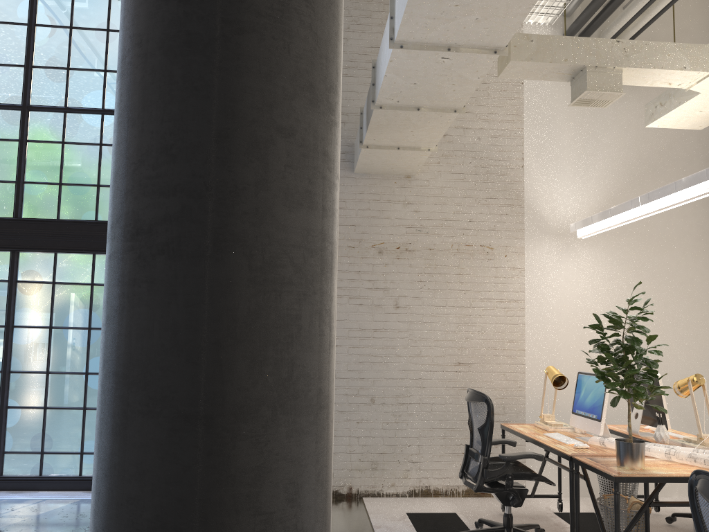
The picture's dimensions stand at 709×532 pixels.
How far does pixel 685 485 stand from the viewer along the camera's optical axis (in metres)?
5.83

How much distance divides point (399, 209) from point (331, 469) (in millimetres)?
4618

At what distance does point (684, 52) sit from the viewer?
3714 millimetres

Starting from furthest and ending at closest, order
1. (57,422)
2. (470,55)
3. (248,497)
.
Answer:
(57,422) > (470,55) > (248,497)

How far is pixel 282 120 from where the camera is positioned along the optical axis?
1265mm

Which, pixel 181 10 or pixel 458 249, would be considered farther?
pixel 458 249

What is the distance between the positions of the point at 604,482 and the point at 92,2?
6.50m

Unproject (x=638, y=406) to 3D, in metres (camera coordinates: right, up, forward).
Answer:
(1.69, -0.78, 3.66)

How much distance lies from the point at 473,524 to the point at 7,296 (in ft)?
15.3

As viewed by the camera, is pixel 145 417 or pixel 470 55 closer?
pixel 145 417

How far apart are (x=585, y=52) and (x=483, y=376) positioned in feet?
10.2

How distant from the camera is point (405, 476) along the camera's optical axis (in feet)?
18.5

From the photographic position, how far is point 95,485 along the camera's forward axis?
1255 mm

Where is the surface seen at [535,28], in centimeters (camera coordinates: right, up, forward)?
(181, 247, 615)

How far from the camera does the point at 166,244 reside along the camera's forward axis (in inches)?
47.3

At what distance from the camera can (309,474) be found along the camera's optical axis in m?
1.27

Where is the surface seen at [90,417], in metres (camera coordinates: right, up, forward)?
(-2.48, -1.33, 5.76)

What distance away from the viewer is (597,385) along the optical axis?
4.36 metres

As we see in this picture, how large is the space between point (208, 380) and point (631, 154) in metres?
5.96

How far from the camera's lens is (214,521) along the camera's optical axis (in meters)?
1.15

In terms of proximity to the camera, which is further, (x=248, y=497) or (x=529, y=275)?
(x=529, y=275)

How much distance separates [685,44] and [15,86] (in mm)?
5797

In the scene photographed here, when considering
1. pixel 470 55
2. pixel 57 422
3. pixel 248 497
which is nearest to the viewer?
pixel 248 497
